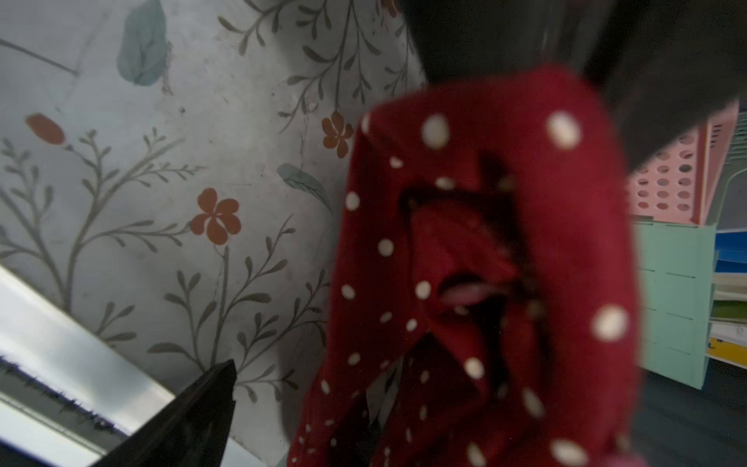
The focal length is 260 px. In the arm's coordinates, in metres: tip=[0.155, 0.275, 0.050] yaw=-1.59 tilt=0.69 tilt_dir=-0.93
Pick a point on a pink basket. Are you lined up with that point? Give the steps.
Pink basket: at (670, 185)
Going straight down, the gripper lands at: (318, 332)
Error right in the picture ~ 0.403 m
Error up in the picture ~ 0.088 m
Picture right, in the arm's axes = (cos(yaw), sin(yaw)) = (cos(-1.59), sin(-1.59)) = (-0.019, -1.000)
Picture up, in the arm's axes = (-sin(yaw), cos(yaw)) = (1.000, -0.019)
Move = error right * picture right + error up * picture up = 0.403 * (-0.019, -1.000) + 0.088 * (1.000, -0.019) = (0.080, -0.405) m
Target = tip + move = (0.155, 0.275) + (0.080, -0.405) = (0.235, -0.130) m
Length of the move = sqrt(0.080**2 + (-0.405)**2) = 0.413 m
Lined up (within 0.02 m)? 0.413 >= 0.02, so no
